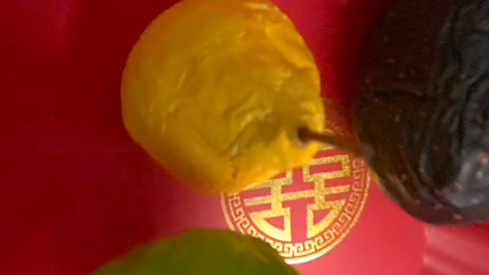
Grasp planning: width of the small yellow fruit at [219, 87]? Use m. 0.05 metres
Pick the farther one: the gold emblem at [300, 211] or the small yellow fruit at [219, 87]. the gold emblem
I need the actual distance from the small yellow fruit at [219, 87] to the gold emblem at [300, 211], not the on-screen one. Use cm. 8 centimetres
